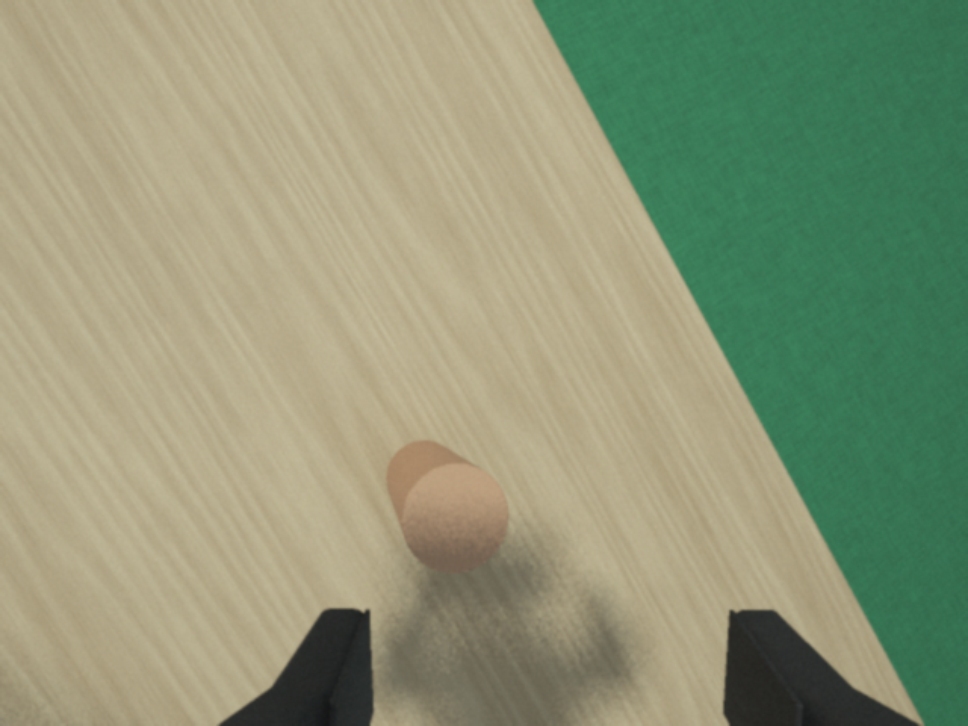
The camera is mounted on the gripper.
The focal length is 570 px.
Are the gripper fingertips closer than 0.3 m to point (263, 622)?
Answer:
Yes
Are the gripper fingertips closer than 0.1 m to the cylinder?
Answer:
Yes
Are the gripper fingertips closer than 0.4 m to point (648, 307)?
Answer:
Yes
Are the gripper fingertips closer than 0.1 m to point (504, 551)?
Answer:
No
